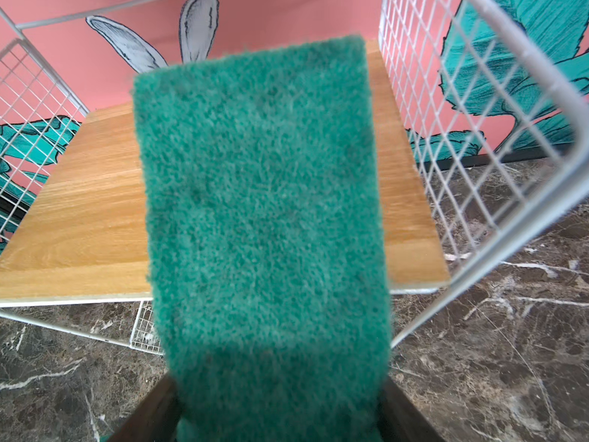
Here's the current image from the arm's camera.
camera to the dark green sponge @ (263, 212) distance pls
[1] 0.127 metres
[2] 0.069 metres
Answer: [2]
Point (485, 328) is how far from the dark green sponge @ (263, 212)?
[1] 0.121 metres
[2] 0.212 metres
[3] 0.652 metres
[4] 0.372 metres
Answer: [4]
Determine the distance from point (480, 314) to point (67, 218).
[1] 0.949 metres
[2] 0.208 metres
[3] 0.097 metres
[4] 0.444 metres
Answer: [4]
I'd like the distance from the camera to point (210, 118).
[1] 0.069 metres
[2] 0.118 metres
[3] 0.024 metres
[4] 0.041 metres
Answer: [1]
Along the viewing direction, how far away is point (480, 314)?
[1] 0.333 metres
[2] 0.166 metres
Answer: [1]
